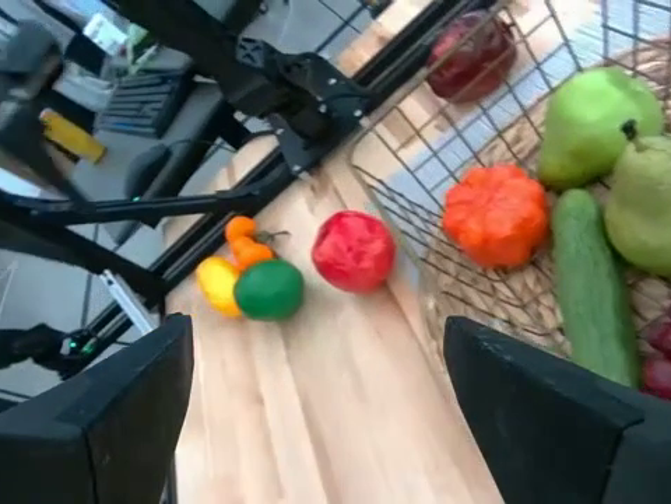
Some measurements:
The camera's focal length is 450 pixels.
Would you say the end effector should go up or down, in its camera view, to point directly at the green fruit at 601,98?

up

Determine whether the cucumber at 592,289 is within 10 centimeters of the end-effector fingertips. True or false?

false

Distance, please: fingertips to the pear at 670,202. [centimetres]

25.3 centimeters

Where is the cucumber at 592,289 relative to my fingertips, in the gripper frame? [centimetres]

18.5 centimeters right, 6.3 centimeters down, 16.3 centimeters forward

